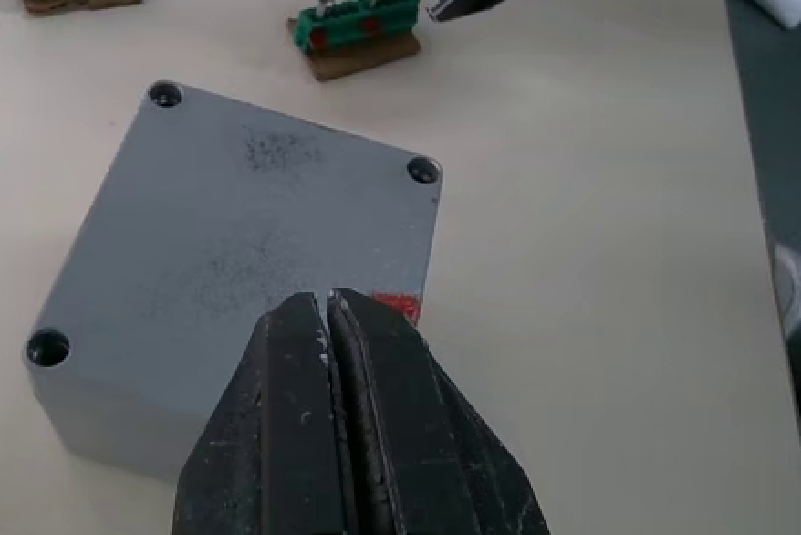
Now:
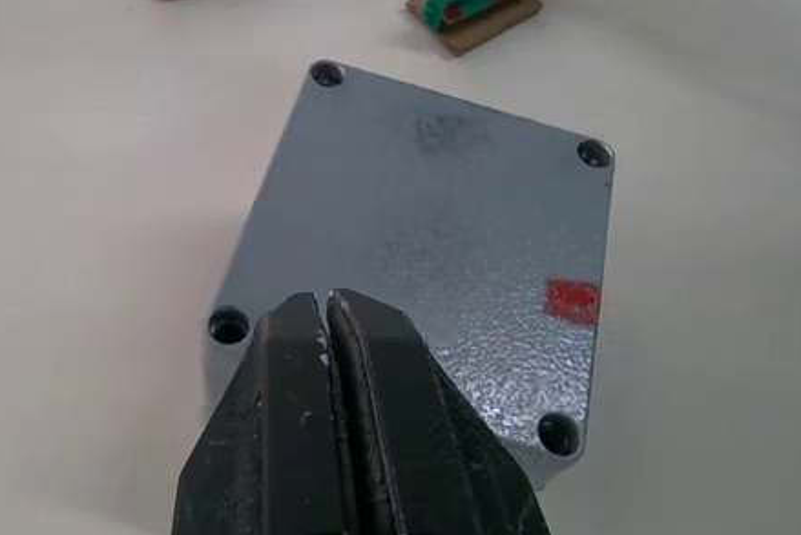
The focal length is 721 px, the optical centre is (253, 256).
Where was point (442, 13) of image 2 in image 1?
[308, 37]
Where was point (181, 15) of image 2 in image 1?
[52, 30]
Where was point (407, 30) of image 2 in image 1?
[277, 52]
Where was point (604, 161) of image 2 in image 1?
[433, 177]
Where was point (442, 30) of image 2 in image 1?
[309, 54]
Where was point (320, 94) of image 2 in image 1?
[157, 114]
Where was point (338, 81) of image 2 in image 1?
[177, 101]
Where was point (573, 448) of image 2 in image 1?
hidden
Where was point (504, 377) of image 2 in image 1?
hidden
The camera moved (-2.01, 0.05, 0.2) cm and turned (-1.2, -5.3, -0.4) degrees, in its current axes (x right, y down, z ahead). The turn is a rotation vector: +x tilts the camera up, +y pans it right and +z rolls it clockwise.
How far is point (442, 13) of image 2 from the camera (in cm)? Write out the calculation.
Match in image 1: (308, 37)
Lens distortion: small
With the camera's turn undone = (308, 37) rotated by (1.2, 5.3, 0.4) degrees = (378, 18)
Shift in x = 378 - 442 = -64 px
Pixels from centre = 378 - 253 = 125 px
Depth = (focal length * move right - pixels from centre * move ahead) / shift = (721 * (-2.01) - 125 * 0.2) / (-64) = (-1449.21 - 25) / (-64) = -1474.21 / (-64) = 23.0 cm
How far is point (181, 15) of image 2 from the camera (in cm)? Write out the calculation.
Match in image 1: (52, 30)
Lens distortion: small
With the camera's turn undone = (52, 30) rotated by (1.2, 5.3, 0.4) degrees = (123, 17)
Shift in x = 123 - 181 = -58 px
Pixels from centre = 123 - 253 = -130 px
Depth = (focal length * move right - pixels from centre * move ahead) / shift = (721 * (-2.01) - (-130) * 0.2) / (-58) = (-1449.21 - (-26)) / (-58) = -1423.21 / (-58) = 24.5 cm
